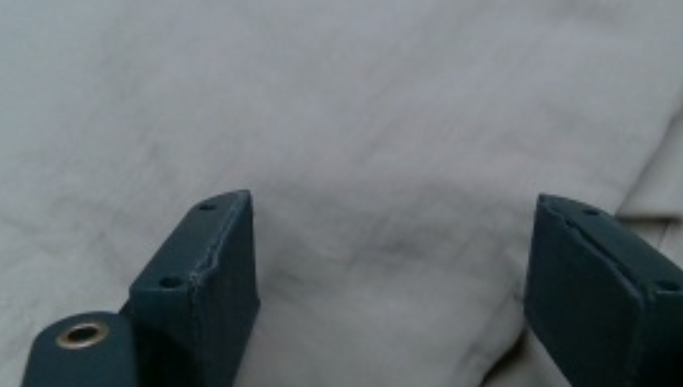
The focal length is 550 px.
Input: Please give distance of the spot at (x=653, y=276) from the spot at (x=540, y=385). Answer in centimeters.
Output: 3.7 cm
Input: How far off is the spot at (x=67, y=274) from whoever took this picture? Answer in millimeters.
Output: 116 mm
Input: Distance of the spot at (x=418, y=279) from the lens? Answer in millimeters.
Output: 108 mm
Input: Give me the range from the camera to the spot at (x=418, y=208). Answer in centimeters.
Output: 11.5 cm
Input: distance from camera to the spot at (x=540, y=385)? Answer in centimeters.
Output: 9.7 cm
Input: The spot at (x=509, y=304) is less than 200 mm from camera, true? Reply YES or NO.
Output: YES
